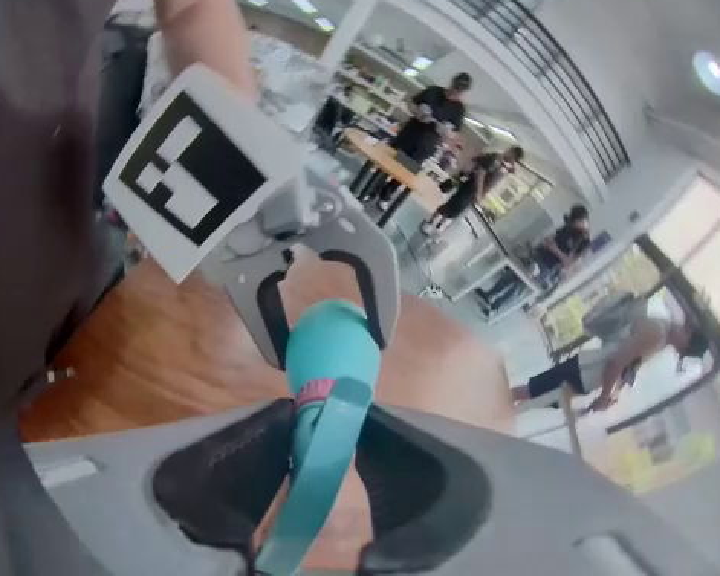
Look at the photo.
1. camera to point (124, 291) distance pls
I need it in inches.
The distance between the lens and point (124, 291) is 9.6 inches.
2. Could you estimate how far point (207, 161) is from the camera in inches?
Measured from the camera, point (207, 161) is 3.0 inches away.
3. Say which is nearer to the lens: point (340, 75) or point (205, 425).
Comparing how far point (340, 75) and point (205, 425) are from the camera, the nearer is point (205, 425).
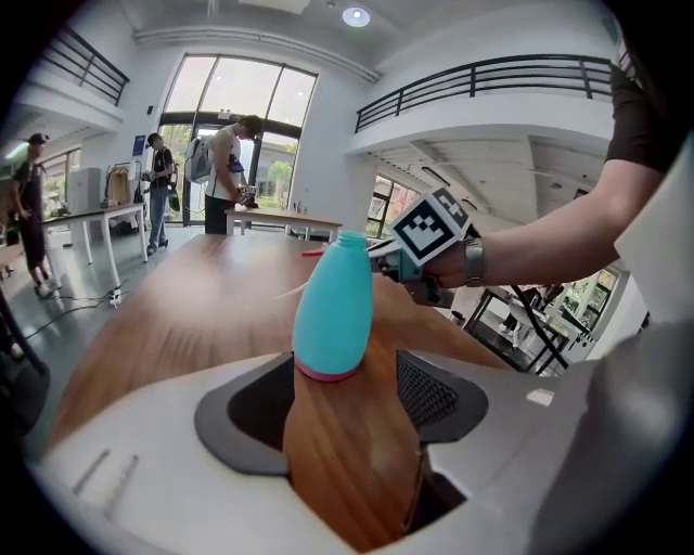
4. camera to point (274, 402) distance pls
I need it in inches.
The distance between the lens and point (274, 402) is 3.2 inches.
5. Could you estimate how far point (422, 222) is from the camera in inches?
Measured from the camera, point (422, 222) is 6.7 inches away.
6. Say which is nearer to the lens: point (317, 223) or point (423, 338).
Comparing how far point (317, 223) and point (423, 338) are from the camera, the nearer is point (423, 338).
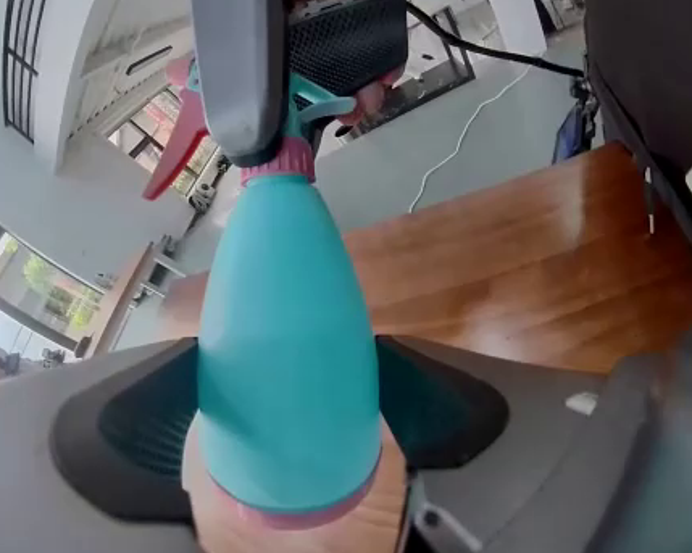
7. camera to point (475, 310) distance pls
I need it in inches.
The distance between the lens and point (475, 310) is 9.1 inches.
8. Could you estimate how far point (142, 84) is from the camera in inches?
Measured from the camera, point (142, 84) is 104.4 inches away.
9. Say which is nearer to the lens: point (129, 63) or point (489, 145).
Comparing how far point (129, 63) and point (489, 145) are from the camera, the nearer is point (489, 145).
